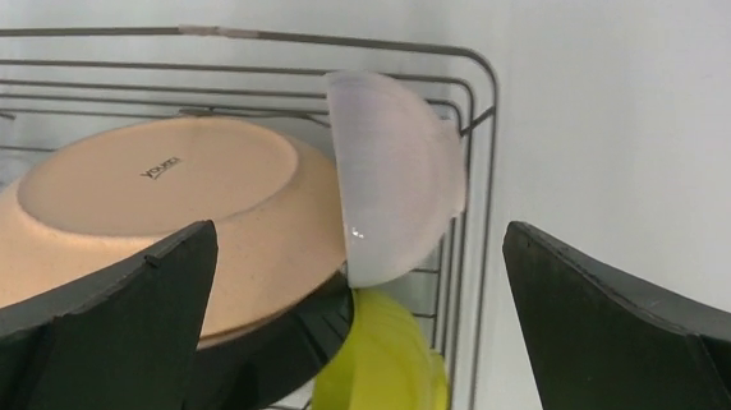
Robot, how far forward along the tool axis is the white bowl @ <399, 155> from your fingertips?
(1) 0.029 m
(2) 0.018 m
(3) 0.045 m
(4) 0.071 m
4
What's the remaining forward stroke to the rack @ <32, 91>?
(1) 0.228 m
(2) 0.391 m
1
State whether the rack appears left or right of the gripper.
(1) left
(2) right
1
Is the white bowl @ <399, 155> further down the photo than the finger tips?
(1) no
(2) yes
1
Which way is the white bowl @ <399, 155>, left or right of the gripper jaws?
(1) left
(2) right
2
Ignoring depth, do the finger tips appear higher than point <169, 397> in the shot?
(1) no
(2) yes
2
